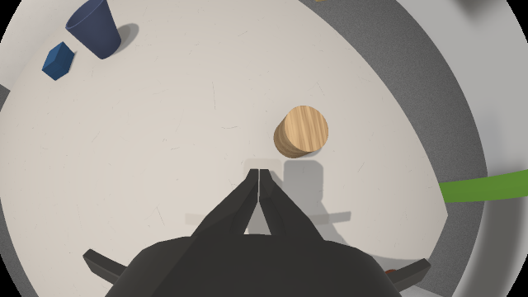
In the tool frame, what's the up-or-down component of the offset to the cylinder from the tool axis (metres)?
Up: 0.038 metres.
Please report the distance between the fingertips and the cup. (in metres)
0.267 metres.
What planar nudge makes the fingers point straight at the spot at [243, 40] (metres)?
Left: 0.021 metres, up: 0.154 metres.
